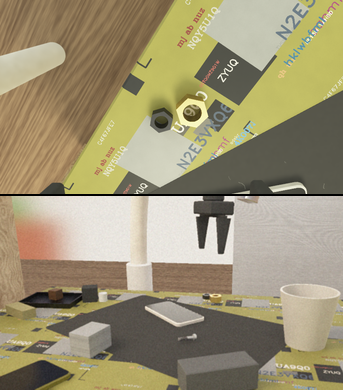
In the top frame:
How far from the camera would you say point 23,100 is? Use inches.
That's 41.1 in.
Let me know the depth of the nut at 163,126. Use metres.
Approximately 0.245 m.
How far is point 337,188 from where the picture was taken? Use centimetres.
27.5 cm from the camera.
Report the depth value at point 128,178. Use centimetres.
27.0 cm or so.
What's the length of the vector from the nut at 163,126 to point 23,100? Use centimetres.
approx 98.9 cm
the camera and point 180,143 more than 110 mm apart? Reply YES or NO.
YES
